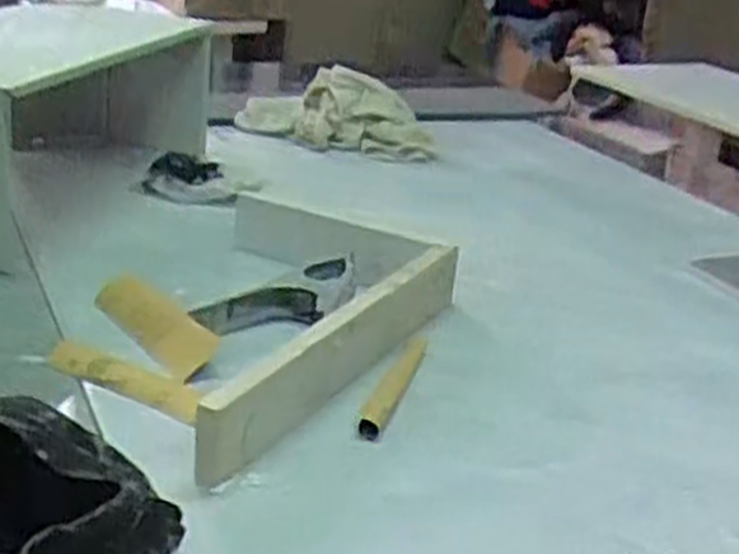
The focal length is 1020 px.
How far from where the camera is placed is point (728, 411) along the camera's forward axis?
2.320 feet

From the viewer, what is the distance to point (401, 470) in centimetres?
59.7

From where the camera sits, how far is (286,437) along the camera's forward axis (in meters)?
0.60

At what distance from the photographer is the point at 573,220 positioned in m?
1.03

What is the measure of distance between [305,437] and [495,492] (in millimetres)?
115

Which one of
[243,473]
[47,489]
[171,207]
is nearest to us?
[47,489]

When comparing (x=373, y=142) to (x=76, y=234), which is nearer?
(x=76, y=234)

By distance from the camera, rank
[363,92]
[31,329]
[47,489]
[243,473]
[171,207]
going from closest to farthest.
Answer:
1. [47,489]
2. [243,473]
3. [31,329]
4. [171,207]
5. [363,92]

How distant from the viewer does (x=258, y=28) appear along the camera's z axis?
234.3 cm

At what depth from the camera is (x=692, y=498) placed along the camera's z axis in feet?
2.00

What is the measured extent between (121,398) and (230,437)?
3.67 inches

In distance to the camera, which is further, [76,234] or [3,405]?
[76,234]

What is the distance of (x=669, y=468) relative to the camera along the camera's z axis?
0.64 meters

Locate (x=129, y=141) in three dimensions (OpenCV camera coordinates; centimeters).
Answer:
(-24.9, -14.0, 104.9)

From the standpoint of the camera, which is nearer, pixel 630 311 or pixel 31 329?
pixel 31 329

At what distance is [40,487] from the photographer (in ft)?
1.42

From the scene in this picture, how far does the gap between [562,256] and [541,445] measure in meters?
0.33

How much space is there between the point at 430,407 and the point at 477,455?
0.06 m

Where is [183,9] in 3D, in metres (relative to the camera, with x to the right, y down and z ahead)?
(-0.444, -0.640, 2.427)

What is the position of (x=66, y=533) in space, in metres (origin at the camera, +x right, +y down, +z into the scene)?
(-0.126, 0.107, 0.422)

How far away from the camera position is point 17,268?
0.78 metres

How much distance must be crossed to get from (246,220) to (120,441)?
30.3 centimetres

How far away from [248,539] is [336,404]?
0.14 m
